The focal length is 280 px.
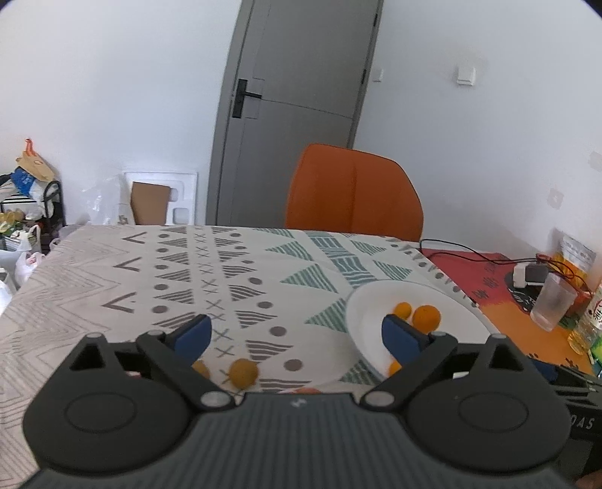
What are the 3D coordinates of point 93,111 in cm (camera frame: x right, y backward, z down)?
(-118.2, -113.7, -80.6)

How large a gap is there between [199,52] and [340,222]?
1.274 meters

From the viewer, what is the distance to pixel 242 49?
1.253 m

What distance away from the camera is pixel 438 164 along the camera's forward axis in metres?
1.076

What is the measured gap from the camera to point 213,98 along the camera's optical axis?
53.63 inches

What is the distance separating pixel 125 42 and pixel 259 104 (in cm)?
92.5

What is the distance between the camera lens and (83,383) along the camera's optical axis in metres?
0.051

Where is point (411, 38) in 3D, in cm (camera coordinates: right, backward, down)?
(62.0, -111.0, -117.0)

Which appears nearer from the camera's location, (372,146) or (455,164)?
(455,164)

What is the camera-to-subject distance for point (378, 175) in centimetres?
85.7

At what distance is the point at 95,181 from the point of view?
4.357 feet

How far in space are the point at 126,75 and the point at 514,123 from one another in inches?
73.02

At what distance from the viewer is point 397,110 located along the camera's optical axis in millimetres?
1308

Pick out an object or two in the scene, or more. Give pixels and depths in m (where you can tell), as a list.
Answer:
- patterned tablecloth (113, 271): 0.316 m
- plastic cup (553, 307)
- loose kumquat (243, 372): 0.218 m

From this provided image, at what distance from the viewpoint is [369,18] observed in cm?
132.3

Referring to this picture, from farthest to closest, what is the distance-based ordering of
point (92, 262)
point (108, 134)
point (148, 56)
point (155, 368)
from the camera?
1. point (108, 134)
2. point (148, 56)
3. point (92, 262)
4. point (155, 368)

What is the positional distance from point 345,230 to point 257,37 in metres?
1.277

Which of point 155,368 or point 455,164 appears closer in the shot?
point 155,368
